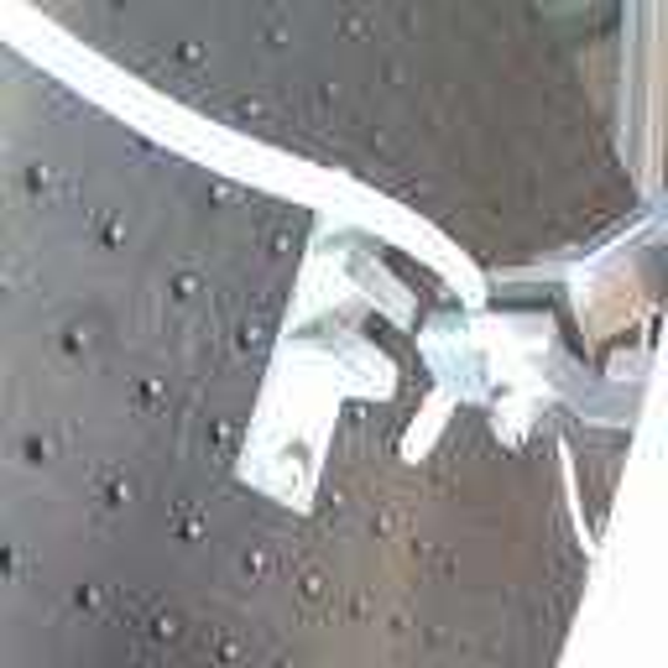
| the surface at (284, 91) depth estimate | 0.185 meters |
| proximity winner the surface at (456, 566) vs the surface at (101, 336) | the surface at (101, 336) |
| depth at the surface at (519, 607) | 0.272 meters |
